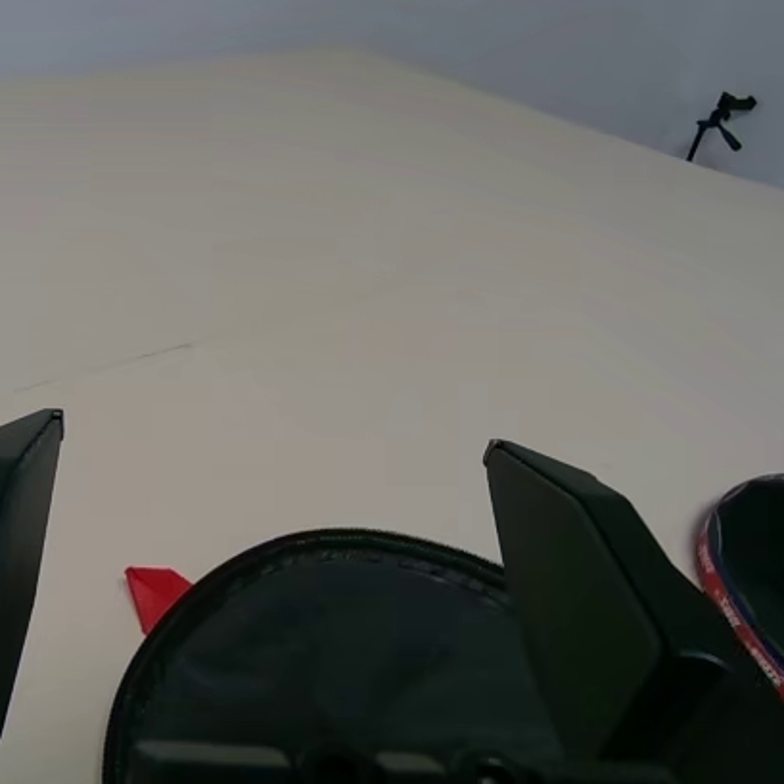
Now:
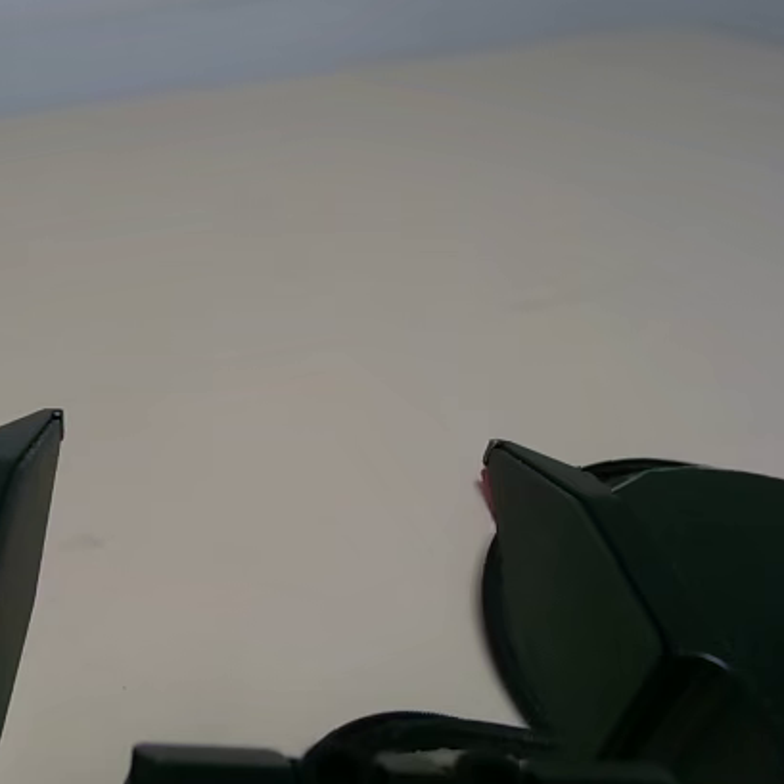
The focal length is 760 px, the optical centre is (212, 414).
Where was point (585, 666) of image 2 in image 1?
on the gripper
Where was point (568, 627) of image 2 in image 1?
on the gripper
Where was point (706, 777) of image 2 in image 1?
on the gripper
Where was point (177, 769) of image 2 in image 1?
on the gripper
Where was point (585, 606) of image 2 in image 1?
on the gripper
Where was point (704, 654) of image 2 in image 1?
on the gripper
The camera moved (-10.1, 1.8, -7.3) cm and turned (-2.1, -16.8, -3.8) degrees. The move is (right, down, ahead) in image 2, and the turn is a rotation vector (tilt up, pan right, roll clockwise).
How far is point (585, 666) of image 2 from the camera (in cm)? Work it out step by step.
In image 1: it moves with the camera, so can't triangulate
Depth ≈ 9.2 cm
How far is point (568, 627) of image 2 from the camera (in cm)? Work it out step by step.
In image 1: it moves with the camera, so can't triangulate
Depth ≈ 9.7 cm
